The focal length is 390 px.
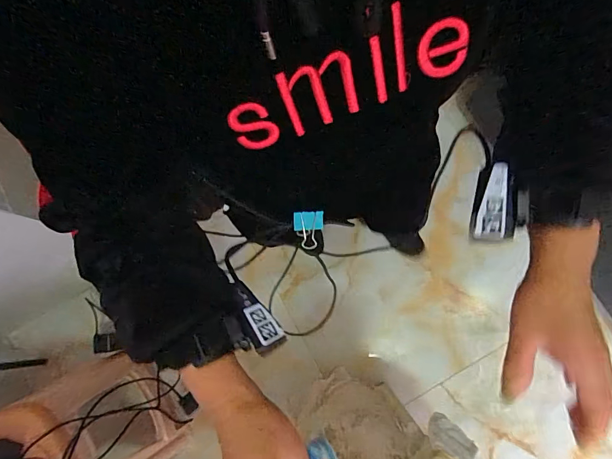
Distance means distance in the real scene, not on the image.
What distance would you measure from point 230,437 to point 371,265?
1.019 m

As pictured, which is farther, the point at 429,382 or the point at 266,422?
the point at 429,382

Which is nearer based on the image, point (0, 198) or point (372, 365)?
point (0, 198)

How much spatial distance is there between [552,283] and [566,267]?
0.016 m

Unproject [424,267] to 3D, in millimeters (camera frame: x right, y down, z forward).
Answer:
(386, 124, 1263)

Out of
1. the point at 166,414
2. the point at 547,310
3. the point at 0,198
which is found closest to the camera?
the point at 547,310

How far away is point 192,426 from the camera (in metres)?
1.233

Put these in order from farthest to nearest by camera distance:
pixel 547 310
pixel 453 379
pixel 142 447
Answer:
pixel 453 379 → pixel 142 447 → pixel 547 310

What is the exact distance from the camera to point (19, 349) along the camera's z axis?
1334 millimetres

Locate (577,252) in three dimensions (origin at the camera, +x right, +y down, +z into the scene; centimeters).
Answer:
(20.9, 1.8, 29.9)

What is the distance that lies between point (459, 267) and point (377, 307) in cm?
29.0

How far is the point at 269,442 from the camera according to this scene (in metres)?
0.301

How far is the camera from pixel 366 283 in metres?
1.277

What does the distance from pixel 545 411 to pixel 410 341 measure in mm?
399

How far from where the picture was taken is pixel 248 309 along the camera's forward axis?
35.1 cm

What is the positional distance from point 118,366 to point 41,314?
45.6 centimetres

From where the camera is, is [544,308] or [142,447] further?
[142,447]

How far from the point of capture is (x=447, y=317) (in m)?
1.222

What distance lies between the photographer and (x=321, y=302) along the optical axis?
121.2cm

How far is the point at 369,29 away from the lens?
0.430 metres

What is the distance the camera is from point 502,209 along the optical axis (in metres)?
0.321

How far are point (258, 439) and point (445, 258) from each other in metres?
1.078

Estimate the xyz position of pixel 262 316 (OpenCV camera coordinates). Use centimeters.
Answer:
(-3.9, 7.9, 35.2)
